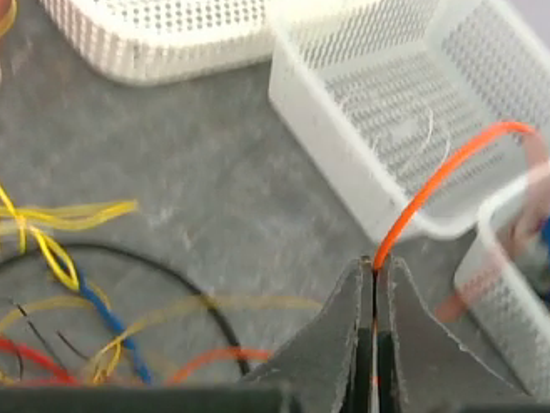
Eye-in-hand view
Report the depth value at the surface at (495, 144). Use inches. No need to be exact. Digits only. 30
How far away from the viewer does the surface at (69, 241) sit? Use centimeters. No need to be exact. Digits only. 51
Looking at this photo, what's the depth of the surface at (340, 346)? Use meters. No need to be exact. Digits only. 0.09
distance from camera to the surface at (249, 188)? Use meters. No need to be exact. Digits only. 0.60
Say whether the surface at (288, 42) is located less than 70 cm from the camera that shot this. yes
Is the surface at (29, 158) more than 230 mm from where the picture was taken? yes
